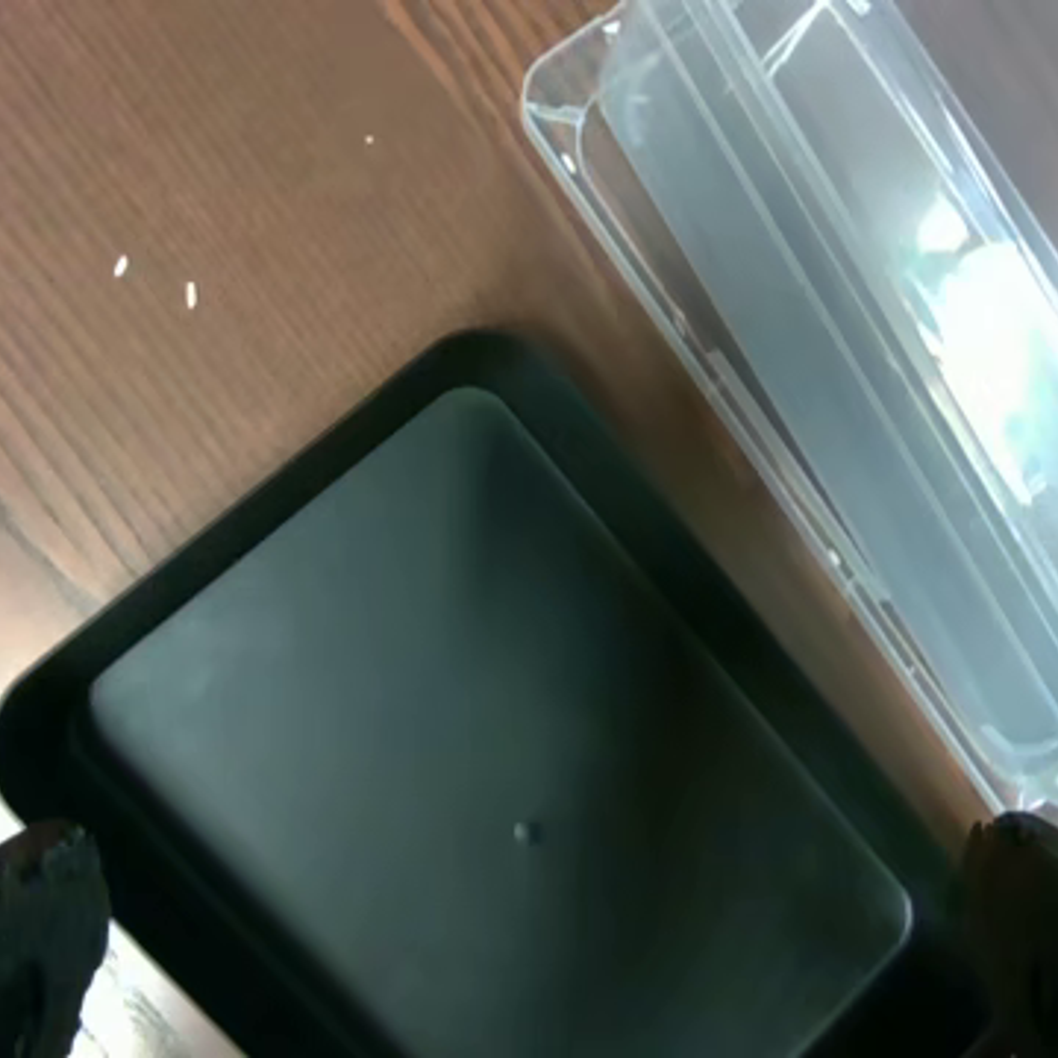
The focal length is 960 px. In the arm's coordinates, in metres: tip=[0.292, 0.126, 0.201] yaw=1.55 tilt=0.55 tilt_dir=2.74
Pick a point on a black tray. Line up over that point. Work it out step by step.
Black tray: pixel (486, 806)
Where the gripper would land: (374, 673)
Offset right in the picture ≈ 0.036 m
Offset up in the picture ≈ -0.042 m
Picture right, in the arm's axes = (cos(yaw), sin(yaw)) = (cos(1.55), sin(1.55)) = (0.021, 1.000)
Picture up, in the arm's axes = (-sin(yaw), cos(yaw)) = (-1.000, 0.021)
Move = offset right × picture right + offset up × picture up = 0.036 × (0.021, 1.000) + (-0.042) × (-1.000, 0.021) = (0.043, 0.035) m
New position = tip + move = (0.292, 0.126) + (0.043, 0.035) = (0.335, 0.161) m
Length of the move = √(0.043² + 0.035²) = 0.055 m
Lined up already (within 0.02 m)? 0.055 ≥ 0.02, so no
